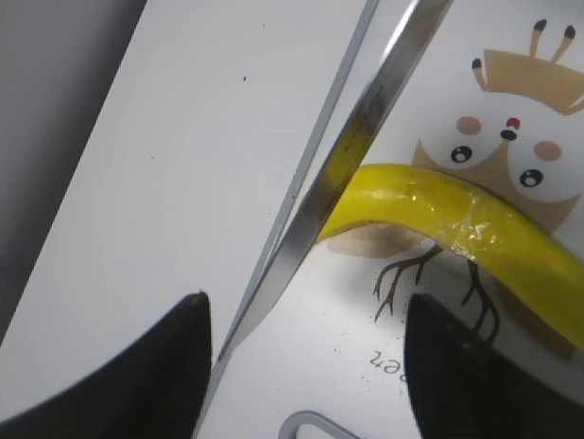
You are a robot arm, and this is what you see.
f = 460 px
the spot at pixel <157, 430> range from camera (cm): 8.4
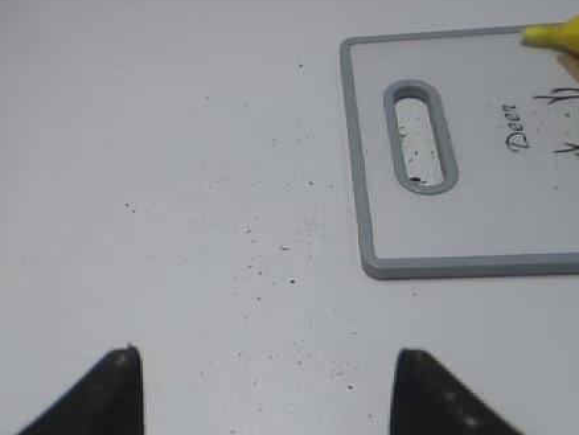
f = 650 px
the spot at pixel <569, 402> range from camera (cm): 33.9
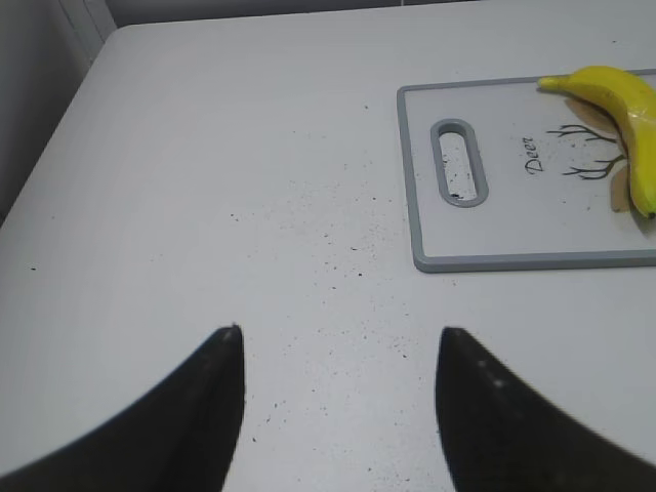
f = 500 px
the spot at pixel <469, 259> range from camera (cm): 38.1
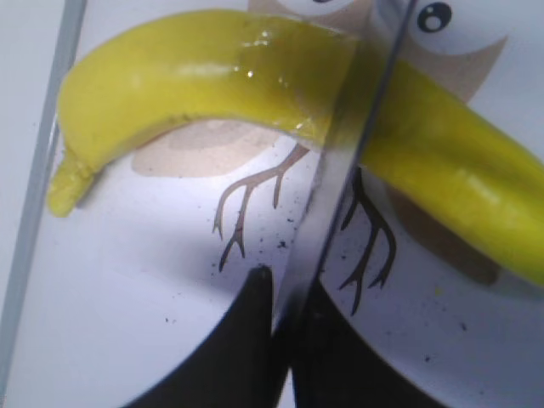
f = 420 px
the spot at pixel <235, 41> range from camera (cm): 11.5
